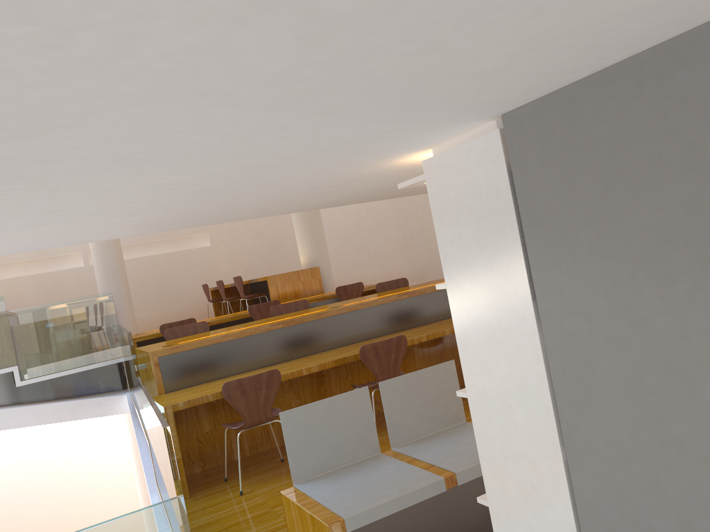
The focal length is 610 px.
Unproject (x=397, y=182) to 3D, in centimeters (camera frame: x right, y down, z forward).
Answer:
(17, -34, 248)

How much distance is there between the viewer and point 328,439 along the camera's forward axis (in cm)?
284

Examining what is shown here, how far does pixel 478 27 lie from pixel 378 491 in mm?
2053

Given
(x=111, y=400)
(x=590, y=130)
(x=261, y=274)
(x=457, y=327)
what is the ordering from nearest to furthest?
(x=590, y=130) → (x=457, y=327) → (x=111, y=400) → (x=261, y=274)

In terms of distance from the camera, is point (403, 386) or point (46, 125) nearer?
point (46, 125)

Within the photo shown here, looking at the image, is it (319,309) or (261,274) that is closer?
(319,309)

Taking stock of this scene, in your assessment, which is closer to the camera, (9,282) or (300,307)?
(300,307)

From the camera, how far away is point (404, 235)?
9.70m

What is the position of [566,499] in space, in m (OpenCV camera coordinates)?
(0.52, 0.58, 1.52)

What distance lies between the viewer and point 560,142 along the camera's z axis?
1340mm

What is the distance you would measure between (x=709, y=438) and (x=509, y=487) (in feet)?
2.22

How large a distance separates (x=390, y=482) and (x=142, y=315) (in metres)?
9.14

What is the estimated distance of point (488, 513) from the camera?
10.4 feet

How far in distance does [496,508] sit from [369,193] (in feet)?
4.65

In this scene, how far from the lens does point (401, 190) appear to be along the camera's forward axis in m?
2.81

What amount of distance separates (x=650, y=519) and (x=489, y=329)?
1.90 feet

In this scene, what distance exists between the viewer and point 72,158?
43.7 inches

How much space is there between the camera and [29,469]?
985cm

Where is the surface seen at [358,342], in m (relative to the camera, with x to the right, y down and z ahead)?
(0.03, 0.63, 5.07)

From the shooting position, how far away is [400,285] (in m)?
6.31

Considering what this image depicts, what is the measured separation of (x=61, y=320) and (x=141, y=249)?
14.3 feet

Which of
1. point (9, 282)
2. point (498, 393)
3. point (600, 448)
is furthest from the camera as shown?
point (9, 282)

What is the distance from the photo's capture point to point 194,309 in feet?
36.9
